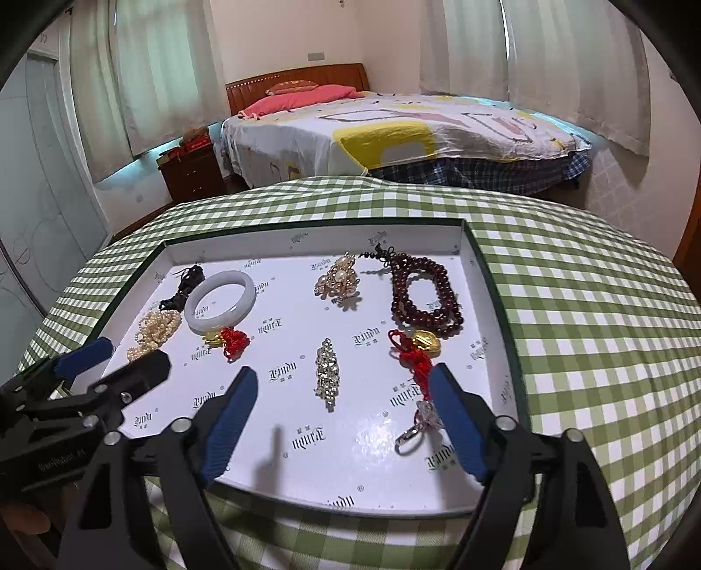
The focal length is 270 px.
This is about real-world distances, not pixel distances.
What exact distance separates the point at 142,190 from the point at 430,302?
2.617 meters

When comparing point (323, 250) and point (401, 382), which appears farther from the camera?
point (323, 250)

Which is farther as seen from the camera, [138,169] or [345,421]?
[138,169]

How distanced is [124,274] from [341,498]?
0.409 m

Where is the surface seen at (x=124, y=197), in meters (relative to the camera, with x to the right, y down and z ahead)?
(-1.954, -0.931, 1.695)

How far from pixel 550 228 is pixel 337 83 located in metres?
2.667

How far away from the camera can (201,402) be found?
0.155 m

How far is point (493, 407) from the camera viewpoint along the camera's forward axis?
0.127 meters

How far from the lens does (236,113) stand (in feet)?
5.746

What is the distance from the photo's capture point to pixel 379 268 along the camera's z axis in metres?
0.225

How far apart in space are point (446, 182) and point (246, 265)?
469mm

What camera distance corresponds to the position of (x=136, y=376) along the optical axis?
0.320ft

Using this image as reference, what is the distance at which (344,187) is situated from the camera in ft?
1.297

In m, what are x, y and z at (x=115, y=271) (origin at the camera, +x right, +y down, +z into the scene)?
(-0.378, -0.050, 0.328)

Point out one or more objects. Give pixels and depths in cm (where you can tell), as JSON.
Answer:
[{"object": "rhinestone clip", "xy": [327, 373], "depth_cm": 16.0}, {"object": "pearl brooch", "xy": [340, 279], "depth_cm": 19.5}, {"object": "shallow white tray", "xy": [491, 281], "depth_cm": 15.2}, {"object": "pale jade bangle", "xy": [220, 301]}, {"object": "red tassel keychain", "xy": [416, 355], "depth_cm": 14.9}, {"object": "dark red bead bracelet", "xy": [423, 294]}]

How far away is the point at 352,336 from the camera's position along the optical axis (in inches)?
7.08

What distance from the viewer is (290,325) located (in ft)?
0.636

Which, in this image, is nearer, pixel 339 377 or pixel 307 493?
pixel 307 493
